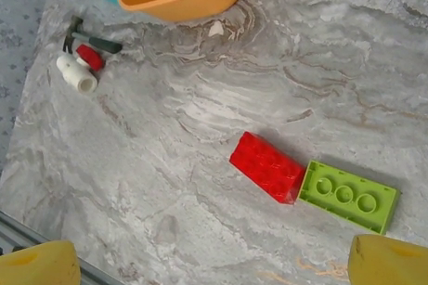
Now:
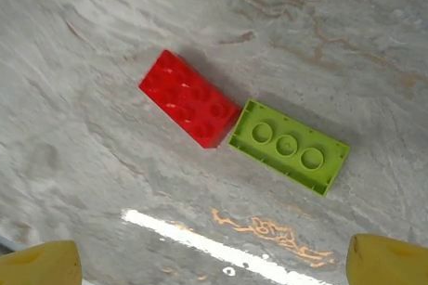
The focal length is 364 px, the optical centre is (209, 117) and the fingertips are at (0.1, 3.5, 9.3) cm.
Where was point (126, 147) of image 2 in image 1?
[226, 211]
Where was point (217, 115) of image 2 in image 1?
[286, 175]
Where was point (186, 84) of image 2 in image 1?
[261, 154]
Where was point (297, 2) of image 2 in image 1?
[341, 81]
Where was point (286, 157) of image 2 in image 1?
[345, 204]
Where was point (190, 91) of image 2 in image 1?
[265, 159]
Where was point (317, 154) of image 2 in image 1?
[370, 199]
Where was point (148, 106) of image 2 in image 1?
[239, 177]
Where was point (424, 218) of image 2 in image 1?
out of view
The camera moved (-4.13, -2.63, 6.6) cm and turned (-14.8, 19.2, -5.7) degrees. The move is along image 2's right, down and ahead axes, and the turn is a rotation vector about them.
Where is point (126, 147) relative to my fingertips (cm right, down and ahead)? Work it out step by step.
In image 1: (226, 211)
Lens distortion: small
Without the rotation = (226, 211) rotated by (14.8, -19.2, 5.7) degrees = (97, 111)
Disparity in y = 111 - 147 = -36 px
Pixels from centre = 111 - 117 = -6 px
Depth = (focal length * move down - pixels from centre * move ahead) / disparity = (364 * (-2.63) - (-6) * 6.6) / (-36) = (-957.32 - (-39.6)) / (-36) = -917.72 / (-36) = 25.5 cm
Right of the camera = (x - centre x) * depth / focal length = (126 - 209) * 25.5 / 364 = -5.8 cm
Down from the camera = (y - centre y) * depth / focal length = (147 - 117) * 25.5 / 364 = 2.1 cm
Offset = (right, down, depth) - fingertips = (-5.8, 2.1, 25.5) - (0.1, 3.5, 9.3) = (-5.9, -1.4, 16.2) cm
Would the fingertips close on that exact spot? no
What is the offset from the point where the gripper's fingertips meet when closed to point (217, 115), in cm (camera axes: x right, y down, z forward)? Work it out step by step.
In image 1: (286, 175)
Lens distortion: small
Without the rotation = (286, 175) rotated by (14.8, -19.2, 5.7) degrees = (161, 81)
Disparity in x = 161 - 217 = -56 px
Pixels from centre = 161 - 209 = -48 px
Depth = (focal length * move right - pixels from centre * move ahead) / disparity = (364 * (-4.13) - (-48) * 6.6) / (-56) = (-1503.32 - (-316.8)) / (-56) = -1186.52 / (-56) = 21.2 cm
Right of the camera = (x - centre x) * depth / focal length = (217 - 209) * 21.2 / 364 = 0.5 cm
Down from the camera = (y - centre y) * depth / focal length = (115 - 117) * 21.2 / 364 = -0.1 cm
Offset = (right, down, depth) - fingertips = (0.5, -0.1, 21.2) - (0.1, 3.5, 9.3) = (0.4, -3.6, 11.9) cm
Would the fingertips close on that exact spot? no
